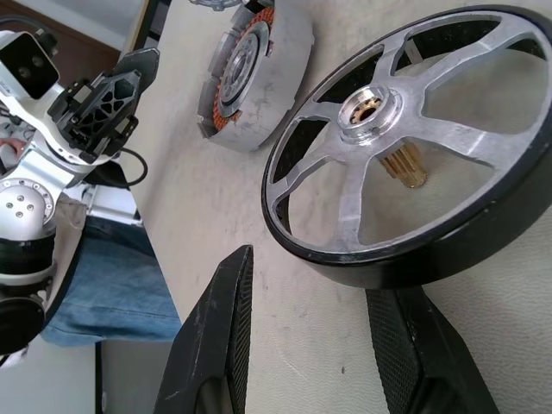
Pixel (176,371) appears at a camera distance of 6cm.
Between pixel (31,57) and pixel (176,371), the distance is 27cm.
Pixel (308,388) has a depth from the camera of 12cm.
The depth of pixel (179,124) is 35cm.
